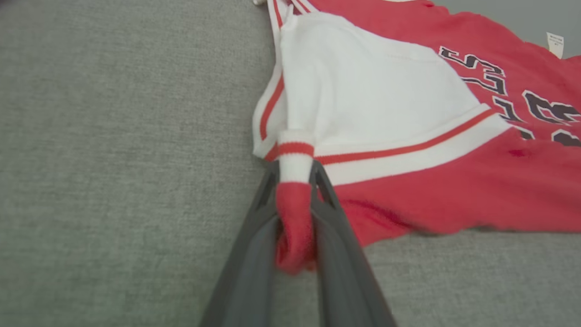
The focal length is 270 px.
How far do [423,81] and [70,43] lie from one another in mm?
195

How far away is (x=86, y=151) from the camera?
0.11 meters

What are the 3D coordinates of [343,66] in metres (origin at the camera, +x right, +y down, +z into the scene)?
(0.029, -0.052, 0.143)

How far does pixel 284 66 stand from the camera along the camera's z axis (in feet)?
0.43

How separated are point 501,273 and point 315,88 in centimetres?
12.2

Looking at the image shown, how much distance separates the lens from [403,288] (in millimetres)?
108

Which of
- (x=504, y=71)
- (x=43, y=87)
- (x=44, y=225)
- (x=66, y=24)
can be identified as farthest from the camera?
(x=504, y=71)

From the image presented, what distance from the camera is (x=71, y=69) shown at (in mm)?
124

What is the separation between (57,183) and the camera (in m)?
0.10

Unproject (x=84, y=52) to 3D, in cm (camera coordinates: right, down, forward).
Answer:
(-10.0, -5.4, 13.1)

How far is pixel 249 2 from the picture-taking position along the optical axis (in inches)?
7.48

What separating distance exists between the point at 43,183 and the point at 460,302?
167mm

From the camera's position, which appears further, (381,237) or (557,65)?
(557,65)

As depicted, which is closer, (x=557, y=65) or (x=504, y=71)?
(x=504, y=71)

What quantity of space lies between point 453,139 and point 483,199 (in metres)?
0.03

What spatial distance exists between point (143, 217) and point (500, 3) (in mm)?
820

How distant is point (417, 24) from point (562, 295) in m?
0.22

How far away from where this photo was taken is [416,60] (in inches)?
6.93

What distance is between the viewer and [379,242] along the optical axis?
11.6 cm

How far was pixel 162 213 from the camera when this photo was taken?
0.10m

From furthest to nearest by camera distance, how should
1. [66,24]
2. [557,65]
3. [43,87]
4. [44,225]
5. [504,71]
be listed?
[557,65] > [504,71] > [66,24] > [43,87] > [44,225]

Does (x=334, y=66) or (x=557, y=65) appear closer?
(x=334, y=66)

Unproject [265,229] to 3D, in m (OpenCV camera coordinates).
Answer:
(-0.006, 0.017, 0.073)
